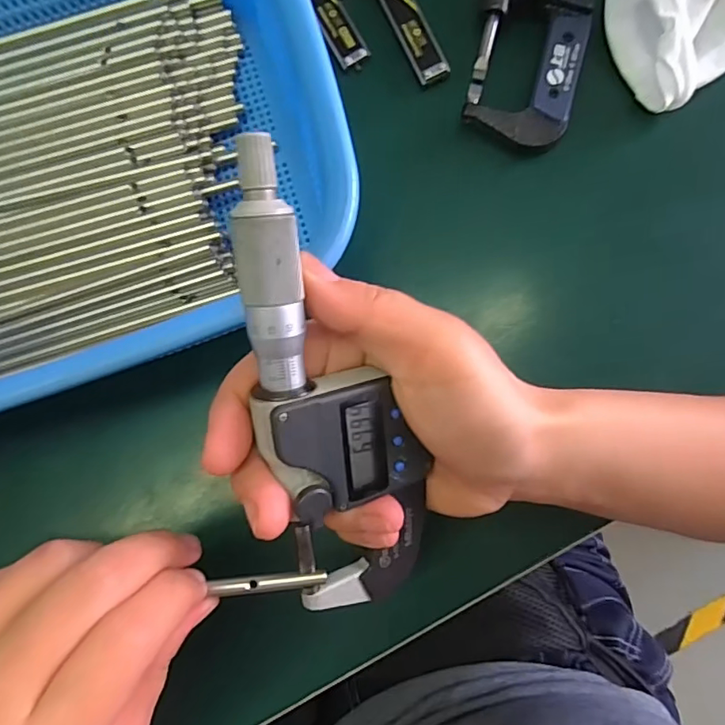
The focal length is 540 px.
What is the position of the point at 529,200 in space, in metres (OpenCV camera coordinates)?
(0.090, -0.085, 0.287)

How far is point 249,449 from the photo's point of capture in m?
0.17

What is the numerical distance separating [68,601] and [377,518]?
0.09m

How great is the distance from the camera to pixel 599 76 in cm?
27.7

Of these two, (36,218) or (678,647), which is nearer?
(36,218)

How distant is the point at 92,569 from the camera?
0.495 ft

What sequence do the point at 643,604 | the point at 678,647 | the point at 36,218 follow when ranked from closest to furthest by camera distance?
1. the point at 36,218
2. the point at 678,647
3. the point at 643,604

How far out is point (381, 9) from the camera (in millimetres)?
291

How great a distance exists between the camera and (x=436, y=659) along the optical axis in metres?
0.34

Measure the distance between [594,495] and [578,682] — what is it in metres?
0.20

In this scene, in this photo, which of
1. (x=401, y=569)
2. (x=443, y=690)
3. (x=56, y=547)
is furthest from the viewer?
(x=443, y=690)

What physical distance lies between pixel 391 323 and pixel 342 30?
0.686 feet

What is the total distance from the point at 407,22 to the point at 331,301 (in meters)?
0.20

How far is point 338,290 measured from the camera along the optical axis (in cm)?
16.4

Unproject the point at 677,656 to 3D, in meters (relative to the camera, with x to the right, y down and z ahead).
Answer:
(0.554, 0.517, 0.894)

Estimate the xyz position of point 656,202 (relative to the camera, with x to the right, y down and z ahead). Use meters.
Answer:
(0.153, -0.082, 0.277)

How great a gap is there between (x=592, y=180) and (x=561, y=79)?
0.05 metres

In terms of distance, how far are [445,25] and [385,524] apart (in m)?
0.25

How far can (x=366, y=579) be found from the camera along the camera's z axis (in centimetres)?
19.8

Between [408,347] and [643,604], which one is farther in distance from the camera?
[643,604]

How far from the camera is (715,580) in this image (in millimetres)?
955

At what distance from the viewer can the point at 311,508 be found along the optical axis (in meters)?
0.17

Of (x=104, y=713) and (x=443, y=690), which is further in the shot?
(x=443, y=690)
